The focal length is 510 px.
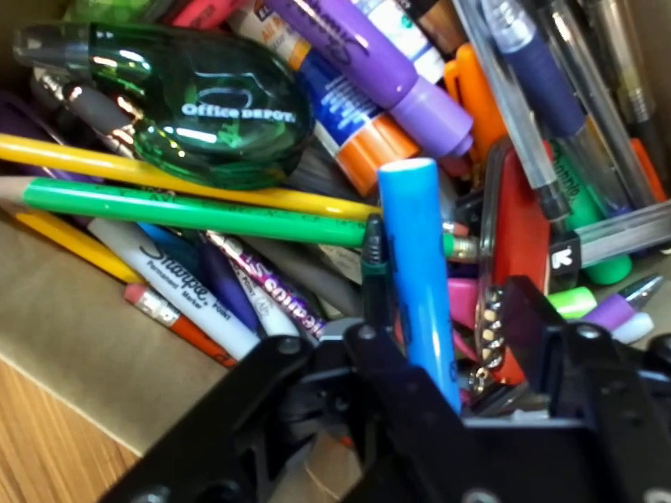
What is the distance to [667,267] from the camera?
0.20 meters

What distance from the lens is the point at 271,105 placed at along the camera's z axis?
0.15 meters

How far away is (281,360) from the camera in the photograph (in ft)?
0.37

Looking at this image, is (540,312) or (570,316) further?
(570,316)

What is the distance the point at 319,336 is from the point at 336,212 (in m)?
0.05

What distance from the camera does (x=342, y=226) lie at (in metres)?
0.17

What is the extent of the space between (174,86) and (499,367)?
142 mm

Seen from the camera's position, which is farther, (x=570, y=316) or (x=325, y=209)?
(x=570, y=316)

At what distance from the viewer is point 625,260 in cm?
20.2

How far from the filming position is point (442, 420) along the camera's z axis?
88 millimetres

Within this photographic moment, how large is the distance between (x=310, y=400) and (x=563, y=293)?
132mm

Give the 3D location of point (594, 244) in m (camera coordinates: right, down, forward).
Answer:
(0.097, -0.002, 0.189)

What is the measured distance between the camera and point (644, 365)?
11.8 cm

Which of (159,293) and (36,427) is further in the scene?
(36,427)

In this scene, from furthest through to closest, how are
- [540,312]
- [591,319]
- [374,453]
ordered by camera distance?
[591,319]
[540,312]
[374,453]

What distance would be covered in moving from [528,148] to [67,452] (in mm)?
249

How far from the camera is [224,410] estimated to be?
0.10 metres

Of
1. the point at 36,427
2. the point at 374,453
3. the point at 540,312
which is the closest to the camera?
the point at 374,453

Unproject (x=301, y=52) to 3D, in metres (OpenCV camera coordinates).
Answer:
(-0.011, -0.064, 0.165)

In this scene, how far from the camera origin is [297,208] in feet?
0.54

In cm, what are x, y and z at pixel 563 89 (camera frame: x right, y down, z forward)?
(6.8, -4.9, 15.2)

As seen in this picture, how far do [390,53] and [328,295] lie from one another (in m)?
0.09
